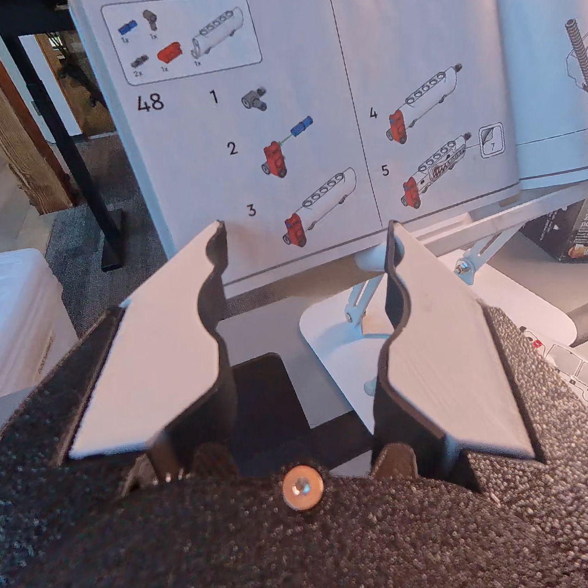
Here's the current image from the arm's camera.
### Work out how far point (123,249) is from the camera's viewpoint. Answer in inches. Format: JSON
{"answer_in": 69.3}

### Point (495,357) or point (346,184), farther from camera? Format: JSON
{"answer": "point (346,184)"}

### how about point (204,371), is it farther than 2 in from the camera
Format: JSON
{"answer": true}

